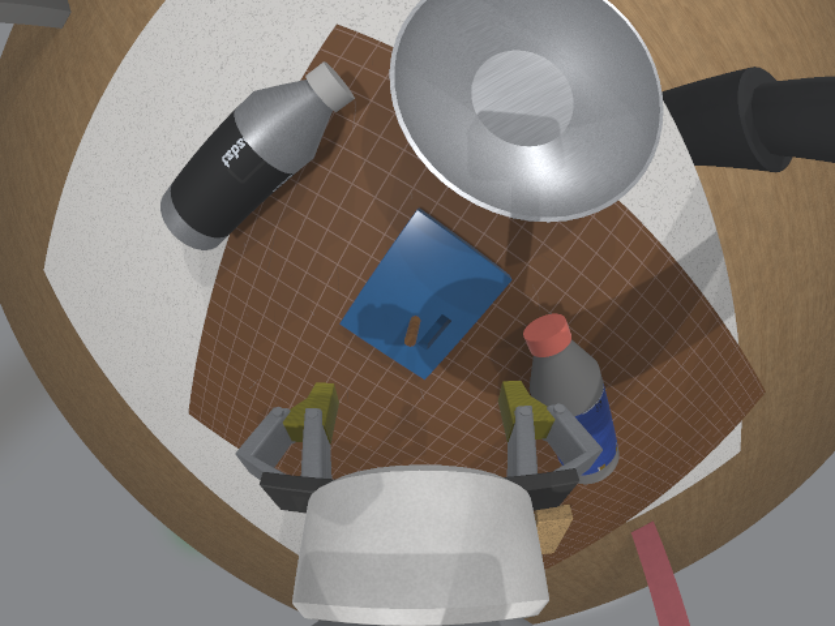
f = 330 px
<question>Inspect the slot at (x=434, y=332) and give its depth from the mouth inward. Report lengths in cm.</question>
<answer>1.1 centimeters</answer>
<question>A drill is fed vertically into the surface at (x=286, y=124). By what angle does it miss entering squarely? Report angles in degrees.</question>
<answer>40°</answer>
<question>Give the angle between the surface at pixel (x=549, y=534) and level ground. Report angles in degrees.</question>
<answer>0°</answer>
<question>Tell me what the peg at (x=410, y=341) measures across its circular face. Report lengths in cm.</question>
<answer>0.7 centimeters</answer>
